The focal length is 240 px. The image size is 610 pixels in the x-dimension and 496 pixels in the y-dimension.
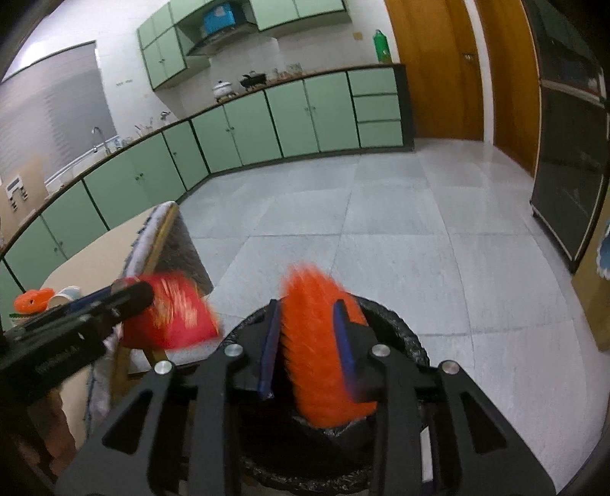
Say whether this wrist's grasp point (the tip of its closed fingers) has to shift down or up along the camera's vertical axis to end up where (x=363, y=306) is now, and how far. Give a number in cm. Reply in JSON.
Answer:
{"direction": "down", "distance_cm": 5.9}

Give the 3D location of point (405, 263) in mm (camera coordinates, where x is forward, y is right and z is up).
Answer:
(827, 375, -52)

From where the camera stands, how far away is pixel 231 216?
148.7 cm

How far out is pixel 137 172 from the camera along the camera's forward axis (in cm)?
151.6

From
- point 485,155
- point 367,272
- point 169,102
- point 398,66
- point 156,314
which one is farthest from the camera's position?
point 169,102

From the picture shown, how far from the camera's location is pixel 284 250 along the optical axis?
1.057 meters

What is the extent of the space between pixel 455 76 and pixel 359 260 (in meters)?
2.242

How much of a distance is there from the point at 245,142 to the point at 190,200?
77.5 cm

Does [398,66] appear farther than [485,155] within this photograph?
No

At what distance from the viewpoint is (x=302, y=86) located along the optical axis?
1.588 meters

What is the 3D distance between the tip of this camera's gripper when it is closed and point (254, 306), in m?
0.753

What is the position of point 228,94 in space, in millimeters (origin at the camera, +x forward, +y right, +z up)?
(1967, -815, 1630)

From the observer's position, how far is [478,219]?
89.8 centimetres

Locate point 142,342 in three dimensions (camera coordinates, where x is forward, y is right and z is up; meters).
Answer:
(0.124, -0.114, -0.065)

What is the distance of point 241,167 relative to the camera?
227.3cm

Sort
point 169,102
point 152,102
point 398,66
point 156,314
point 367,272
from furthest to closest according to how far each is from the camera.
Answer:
point 169,102 → point 152,102 → point 398,66 → point 367,272 → point 156,314

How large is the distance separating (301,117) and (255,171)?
0.696 meters

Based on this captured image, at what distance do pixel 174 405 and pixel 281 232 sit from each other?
1145mm

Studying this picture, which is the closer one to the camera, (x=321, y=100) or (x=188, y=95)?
(x=321, y=100)

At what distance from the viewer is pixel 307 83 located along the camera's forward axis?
156.2cm

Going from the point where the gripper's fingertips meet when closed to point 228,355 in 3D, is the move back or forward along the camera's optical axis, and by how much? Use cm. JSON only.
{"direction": "back", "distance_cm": 5.8}

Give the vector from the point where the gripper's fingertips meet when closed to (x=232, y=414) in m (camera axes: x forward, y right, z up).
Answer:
(-0.078, -0.022, -0.010)

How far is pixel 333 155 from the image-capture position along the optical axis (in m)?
1.957

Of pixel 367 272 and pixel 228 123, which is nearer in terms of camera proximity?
pixel 367 272

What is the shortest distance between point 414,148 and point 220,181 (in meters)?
1.882

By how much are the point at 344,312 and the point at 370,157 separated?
6.318 ft

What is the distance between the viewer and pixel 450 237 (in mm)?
863
